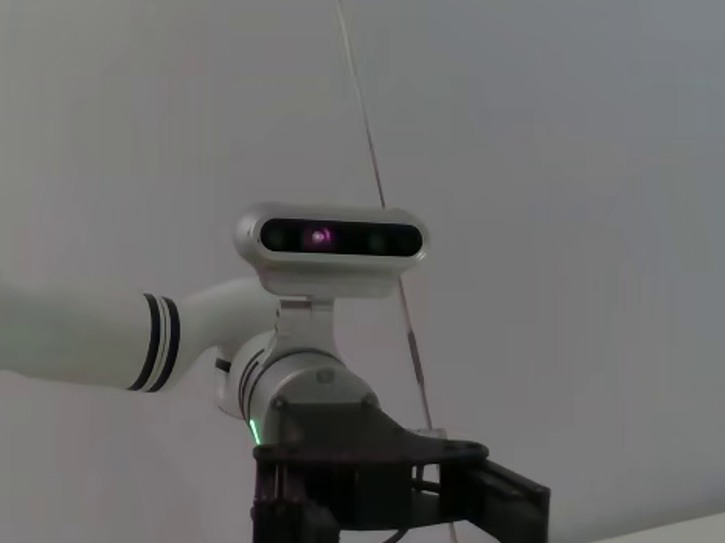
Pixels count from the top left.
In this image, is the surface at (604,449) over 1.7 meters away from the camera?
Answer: no
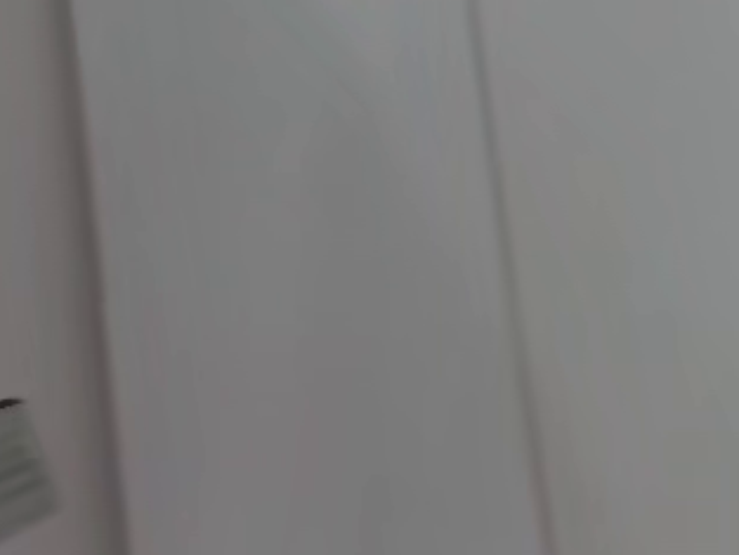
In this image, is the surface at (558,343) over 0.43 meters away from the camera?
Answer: yes
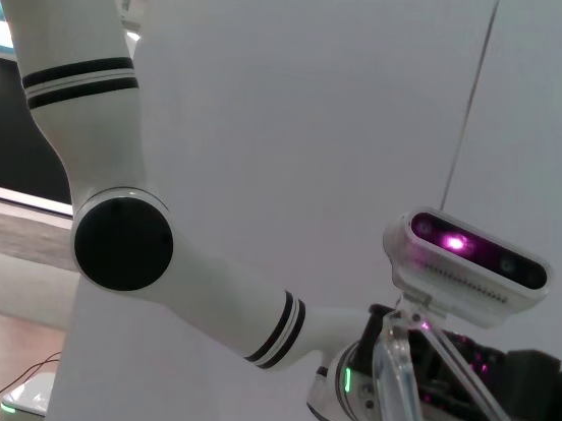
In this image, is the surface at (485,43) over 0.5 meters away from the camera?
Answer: yes
